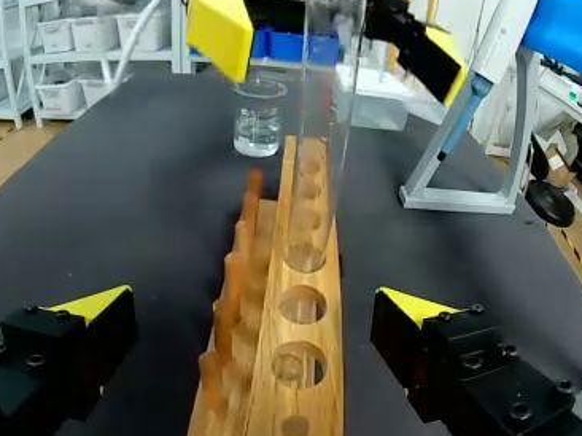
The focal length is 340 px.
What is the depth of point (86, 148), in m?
0.415
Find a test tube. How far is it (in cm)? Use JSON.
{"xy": [336, 13], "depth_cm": 10.0}
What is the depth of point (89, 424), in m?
0.142
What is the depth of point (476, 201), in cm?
33.7
